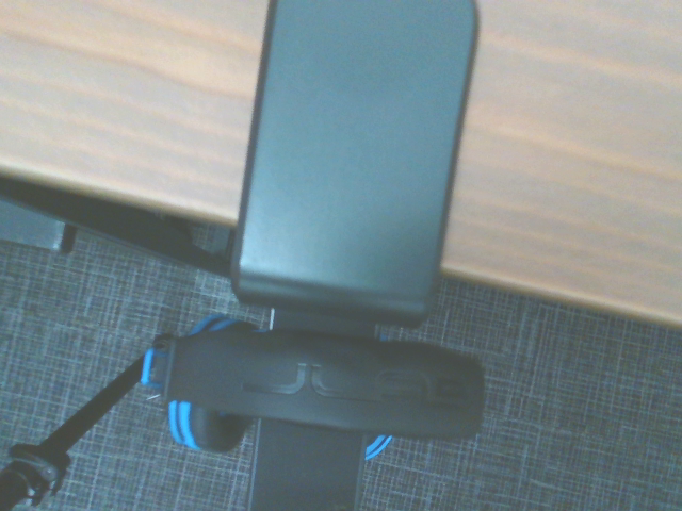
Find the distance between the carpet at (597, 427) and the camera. Roughly 0.911 m.
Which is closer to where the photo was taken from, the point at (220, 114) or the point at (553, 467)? It looks like the point at (220, 114) is nearer.
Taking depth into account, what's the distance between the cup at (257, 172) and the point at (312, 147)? I can't find the cup in this picture.
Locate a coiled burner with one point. This photo doesn't show any coiled burner.
